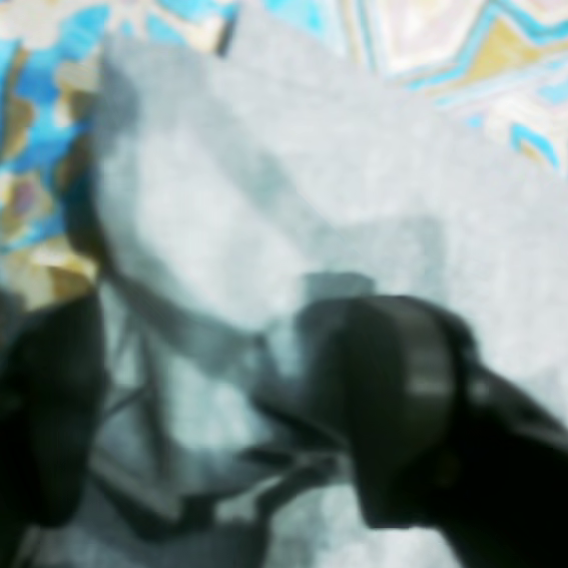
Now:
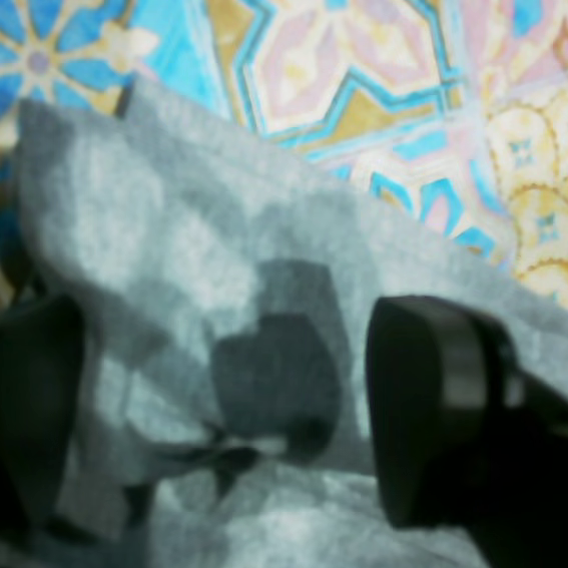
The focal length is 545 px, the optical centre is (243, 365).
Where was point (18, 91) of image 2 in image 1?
[105, 26]
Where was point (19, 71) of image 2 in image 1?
[107, 2]
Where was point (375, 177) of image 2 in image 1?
[514, 128]
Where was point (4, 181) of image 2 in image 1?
[89, 133]
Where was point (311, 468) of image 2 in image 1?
hidden
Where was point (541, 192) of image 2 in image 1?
out of view
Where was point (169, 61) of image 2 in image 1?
out of view
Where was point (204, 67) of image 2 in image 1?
out of view
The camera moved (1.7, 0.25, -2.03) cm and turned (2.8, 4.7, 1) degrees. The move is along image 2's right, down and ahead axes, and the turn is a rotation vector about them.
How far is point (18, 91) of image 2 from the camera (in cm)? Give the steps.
Same point in image 1: (105, 26)
Lens distortion: small
With the camera's turn undone = (105, 26) rotated by (-2.8, -4.7, -1) degrees = (55, 57)
Shift in x = 55 - 18 = 37 px
Pixels from centre = 55 - 243 = -188 px
Depth = (focal length * move right - pixels from centre * move ahead) / shift = (545 * 1.7 - (-188) * (-2.03)) / 37 = (926.5 - 381.64) / 37 = 544.86 / 37 = 14.7 cm
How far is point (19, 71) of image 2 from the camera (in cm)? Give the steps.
Same point in image 1: (107, 2)
Lens distortion: small
With the camera's turn undone = (107, 2) rotated by (-2.8, -4.7, -1) degrees = (57, 34)
Shift in x = 57 - 19 = 38 px
Pixels from centre = 57 - 243 = -186 px
Depth = (focal length * move right - pixels from centre * move ahead) / shift = (545 * 1.7 - (-186) * (-2.03)) / 38 = (926.5 - 377.58) / 38 = 548.92 / 38 = 14.4 cm
